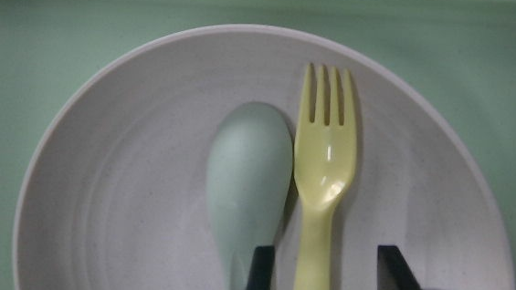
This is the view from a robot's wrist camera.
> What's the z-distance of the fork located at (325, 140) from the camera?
around 166 mm
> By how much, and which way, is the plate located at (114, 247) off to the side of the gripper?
92 mm left
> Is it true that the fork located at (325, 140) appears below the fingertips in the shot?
no
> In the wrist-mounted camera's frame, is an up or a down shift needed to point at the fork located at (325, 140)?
up
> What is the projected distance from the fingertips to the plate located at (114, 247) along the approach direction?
around 27 mm
